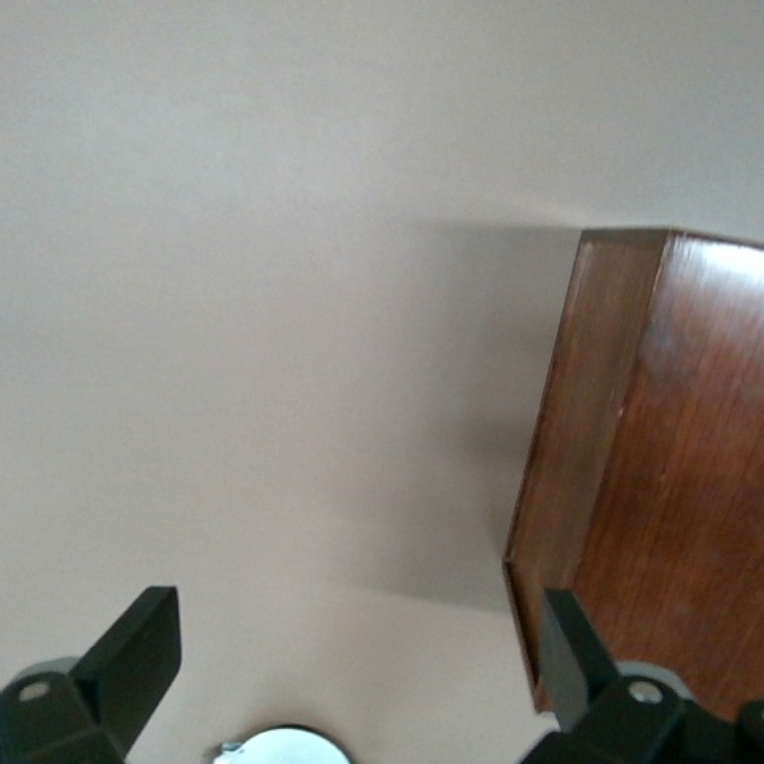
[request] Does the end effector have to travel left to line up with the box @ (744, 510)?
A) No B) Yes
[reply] A
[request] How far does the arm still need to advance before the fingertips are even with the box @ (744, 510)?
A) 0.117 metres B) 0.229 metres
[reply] B
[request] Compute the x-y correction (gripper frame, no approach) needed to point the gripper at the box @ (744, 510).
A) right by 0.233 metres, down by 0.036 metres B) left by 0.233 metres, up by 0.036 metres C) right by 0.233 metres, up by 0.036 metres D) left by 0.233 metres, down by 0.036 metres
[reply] A
